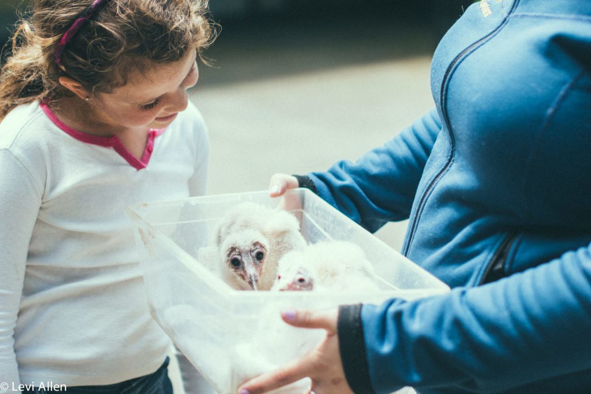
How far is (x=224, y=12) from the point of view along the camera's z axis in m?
5.46

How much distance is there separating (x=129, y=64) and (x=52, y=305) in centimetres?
46

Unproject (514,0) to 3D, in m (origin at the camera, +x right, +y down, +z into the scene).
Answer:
(0.29, -0.26, 0.81)

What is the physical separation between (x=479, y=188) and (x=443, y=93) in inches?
6.0

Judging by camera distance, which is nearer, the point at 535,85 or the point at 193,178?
the point at 535,85

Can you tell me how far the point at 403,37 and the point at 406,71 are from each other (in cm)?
86

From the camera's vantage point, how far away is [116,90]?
1051 millimetres

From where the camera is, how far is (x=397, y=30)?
17.8 feet

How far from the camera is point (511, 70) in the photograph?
76 centimetres

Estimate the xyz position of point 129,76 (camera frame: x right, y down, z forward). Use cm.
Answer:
(-28, -21, 104)

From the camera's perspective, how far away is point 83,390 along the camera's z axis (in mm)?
1129

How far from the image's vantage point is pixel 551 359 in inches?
27.0

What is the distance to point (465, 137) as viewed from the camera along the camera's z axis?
2.69 ft

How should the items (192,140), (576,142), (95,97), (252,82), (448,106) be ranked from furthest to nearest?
(252,82)
(192,140)
(95,97)
(448,106)
(576,142)

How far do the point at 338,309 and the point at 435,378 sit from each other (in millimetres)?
140

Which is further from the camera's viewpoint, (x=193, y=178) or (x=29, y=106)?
(x=193, y=178)

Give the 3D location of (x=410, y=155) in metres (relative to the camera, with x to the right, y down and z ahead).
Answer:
(0.22, -0.08, 1.13)

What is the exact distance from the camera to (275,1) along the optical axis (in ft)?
18.7

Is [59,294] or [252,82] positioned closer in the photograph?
[59,294]

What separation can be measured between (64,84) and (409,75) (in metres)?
3.67

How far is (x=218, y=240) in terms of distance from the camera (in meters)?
1.17

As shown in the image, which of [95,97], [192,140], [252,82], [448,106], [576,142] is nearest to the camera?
[576,142]

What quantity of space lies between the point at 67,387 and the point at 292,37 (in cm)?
457
